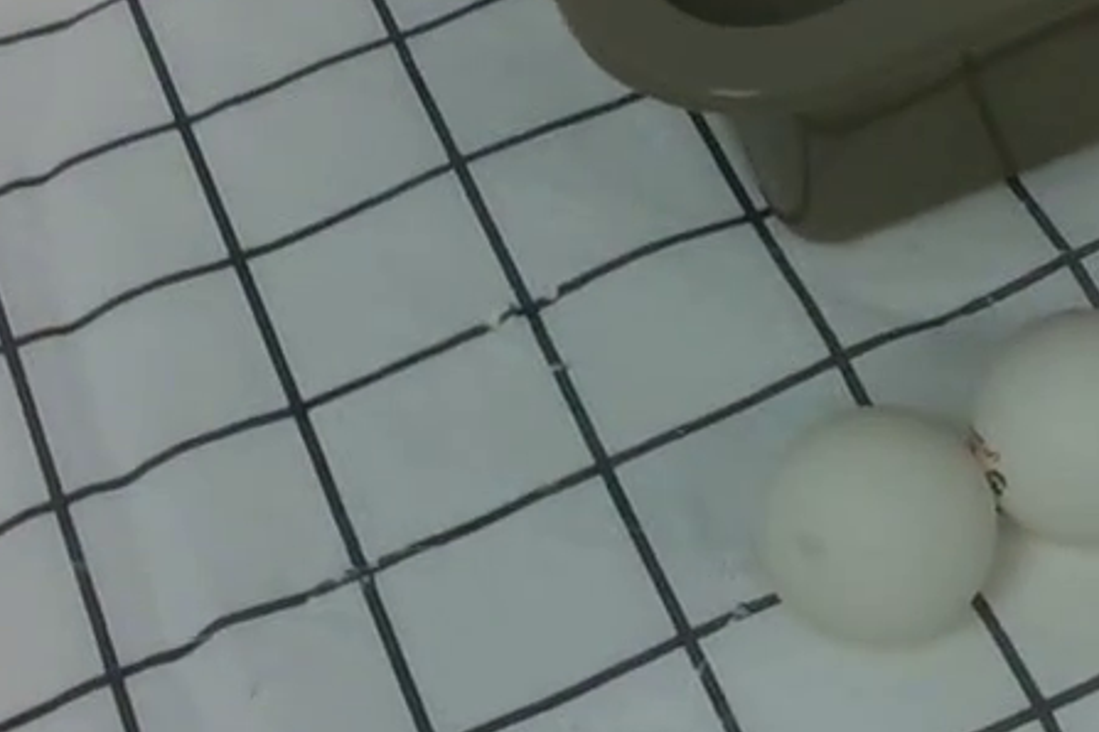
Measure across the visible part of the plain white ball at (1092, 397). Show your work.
Actual size ≈ 3.9 cm
Edge pixels: (1092, 310), (1092, 544)
Size in the image = 544 − 310 = 234 px
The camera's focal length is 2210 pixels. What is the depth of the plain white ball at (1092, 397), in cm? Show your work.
Depth = focal length × actual size ÷ size in the image = 2210 × 3.9 ÷ 234 = 36.8 cm
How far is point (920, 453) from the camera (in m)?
0.359
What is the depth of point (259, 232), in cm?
44.4
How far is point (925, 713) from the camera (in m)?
0.372
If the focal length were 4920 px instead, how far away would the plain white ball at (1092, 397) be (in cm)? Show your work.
Depth = focal length × actual size ÷ size in the image = 4920 × 3.9 ÷ 234 = 82.0 cm
